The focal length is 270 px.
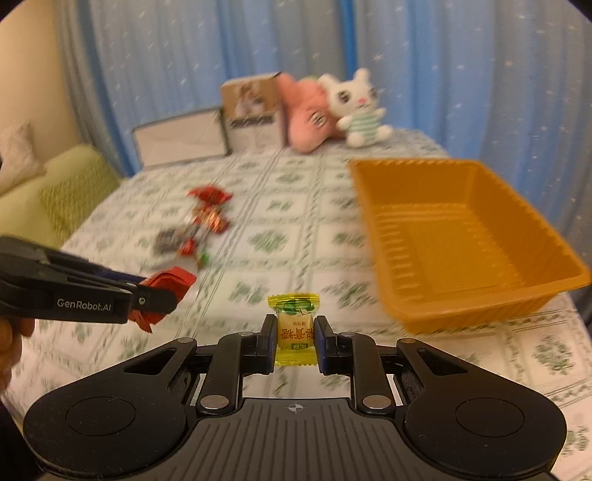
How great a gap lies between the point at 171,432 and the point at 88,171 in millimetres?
1495

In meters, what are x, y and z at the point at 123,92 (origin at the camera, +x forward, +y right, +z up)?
(1.006, -0.857, 0.818)

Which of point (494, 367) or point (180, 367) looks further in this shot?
point (494, 367)

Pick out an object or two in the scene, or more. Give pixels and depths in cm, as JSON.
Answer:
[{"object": "orange tray", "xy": [463, 241], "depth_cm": 30.6}, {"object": "green cushion", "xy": [70, 185], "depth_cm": 97.3}, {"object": "yellow wrapped candy", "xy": [295, 326], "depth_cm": 14.1}]

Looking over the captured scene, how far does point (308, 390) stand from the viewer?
195mm

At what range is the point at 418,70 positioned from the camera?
24.34 inches

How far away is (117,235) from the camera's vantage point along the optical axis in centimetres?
42.1

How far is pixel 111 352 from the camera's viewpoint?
234 mm

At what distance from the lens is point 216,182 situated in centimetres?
51.7

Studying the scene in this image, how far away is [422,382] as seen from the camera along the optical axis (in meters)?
0.062

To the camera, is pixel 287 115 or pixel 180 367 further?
pixel 287 115

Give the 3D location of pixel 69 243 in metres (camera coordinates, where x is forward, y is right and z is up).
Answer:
(0.427, -0.459, 0.027)

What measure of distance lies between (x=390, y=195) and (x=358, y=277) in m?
0.162

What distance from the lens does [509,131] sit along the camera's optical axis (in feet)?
1.938

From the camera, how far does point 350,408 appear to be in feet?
0.183

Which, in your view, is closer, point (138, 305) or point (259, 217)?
point (138, 305)

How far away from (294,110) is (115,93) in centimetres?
110.7

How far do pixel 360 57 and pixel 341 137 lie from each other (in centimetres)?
27.0
